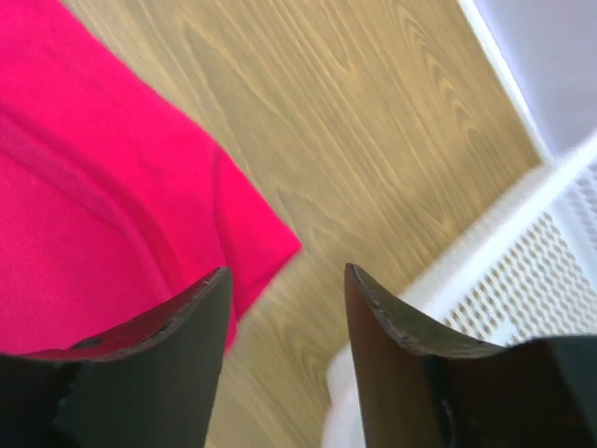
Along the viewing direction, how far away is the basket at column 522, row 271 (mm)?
339
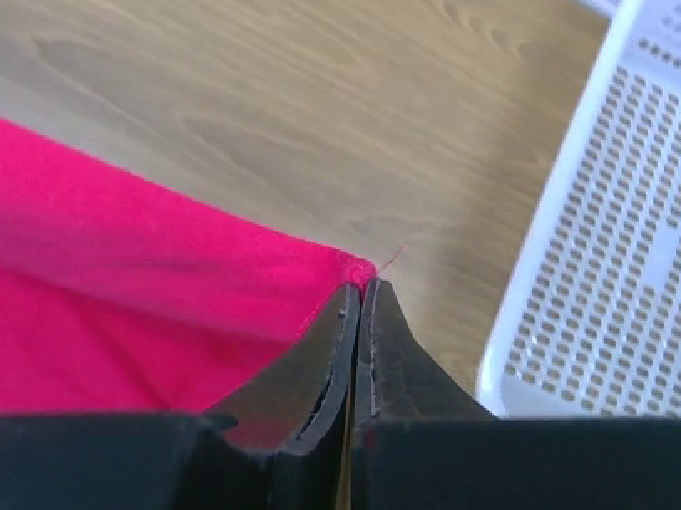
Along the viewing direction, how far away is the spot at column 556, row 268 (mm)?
469
